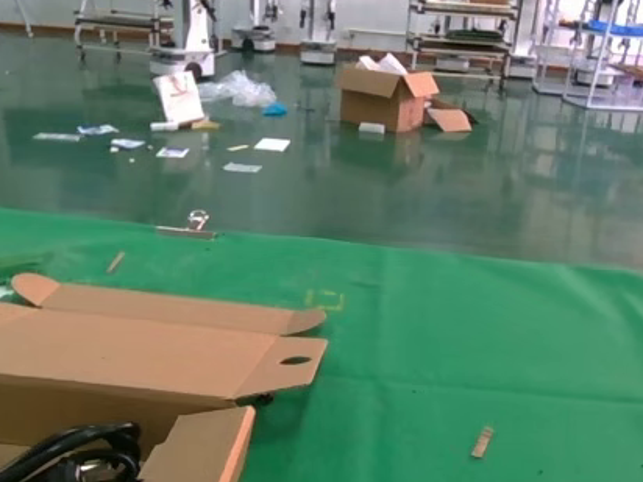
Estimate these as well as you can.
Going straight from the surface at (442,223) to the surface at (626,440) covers 237.7 centimeters.
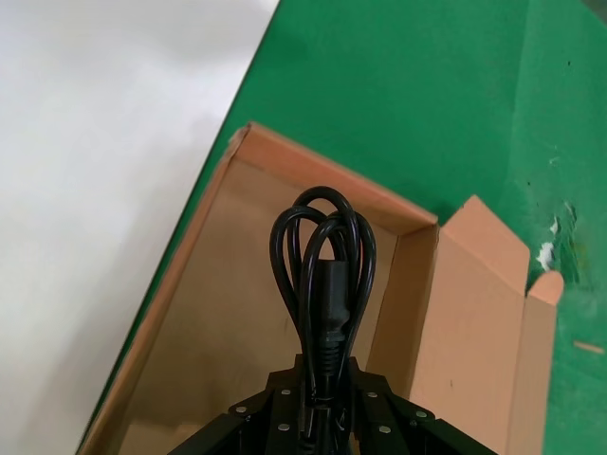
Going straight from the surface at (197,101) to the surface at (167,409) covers 23.0 centimeters.
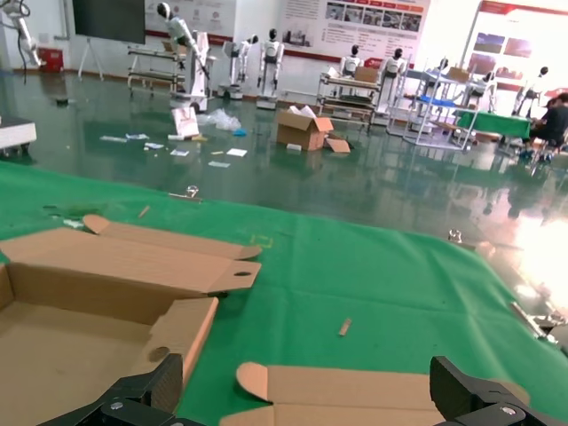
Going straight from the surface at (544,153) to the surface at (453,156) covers 142.4 centimeters.
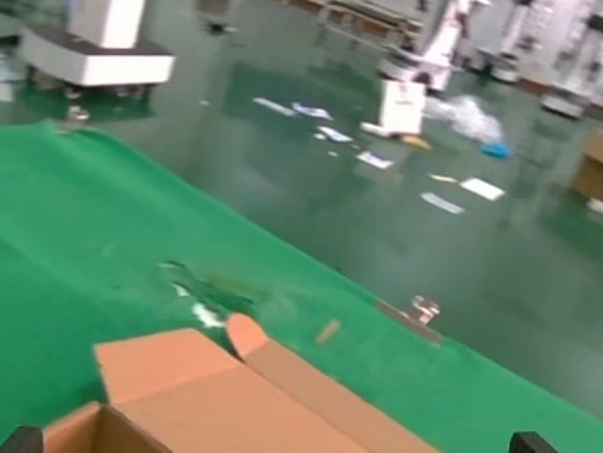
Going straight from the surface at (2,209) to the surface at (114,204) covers 12.7 centimeters.
